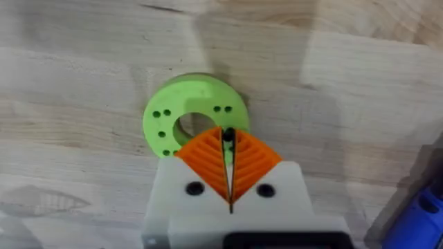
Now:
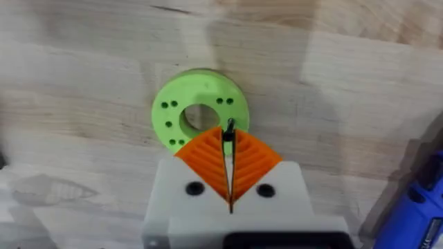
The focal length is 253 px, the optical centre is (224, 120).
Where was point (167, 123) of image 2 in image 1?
[160, 133]
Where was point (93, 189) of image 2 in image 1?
[85, 200]
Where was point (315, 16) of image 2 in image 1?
[323, 14]
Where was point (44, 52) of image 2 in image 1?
[22, 56]
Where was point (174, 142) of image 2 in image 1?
[168, 152]
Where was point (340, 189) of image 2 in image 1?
[346, 197]
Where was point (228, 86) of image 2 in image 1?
[227, 91]
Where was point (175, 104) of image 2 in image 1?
[169, 112]
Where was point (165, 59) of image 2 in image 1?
[157, 63]
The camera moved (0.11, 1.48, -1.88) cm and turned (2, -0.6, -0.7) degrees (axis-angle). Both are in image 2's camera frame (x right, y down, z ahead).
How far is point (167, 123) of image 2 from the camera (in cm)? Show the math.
Match in image 1: (160, 133)
Lens distortion: small
Without the rotation = (160, 133) rotated by (-2, 0.6, 0.7) degrees = (162, 141)
Disparity in y = 141 - 123 = 18 px
Pixels from centre = 141 - 120 = 21 px
Depth = (focal length * move down - pixels from centre * move ahead) / disparity = (253 * 1.48 - 21 * (-1.88)) / 18 = (374.44 - (-39.48)) / 18 = 413.92 / 18 = 23.0 cm
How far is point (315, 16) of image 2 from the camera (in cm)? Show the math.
Match in image 1: (323, 14)
Lens distortion: small
Without the rotation = (323, 14) rotated by (-2, 0.6, 0.7) degrees = (326, 25)
Disparity in x = 326 - 315 = 11 px
Pixels from centre = 326 - 224 = 102 px
Depth = (focal length * move right - pixels from centre * move ahead) / disparity = (253 * 0.11 - 102 * (-1.88)) / 11 = (27.83 - (-191.76)) / 11 = 219.59 / 11 = 20.0 cm
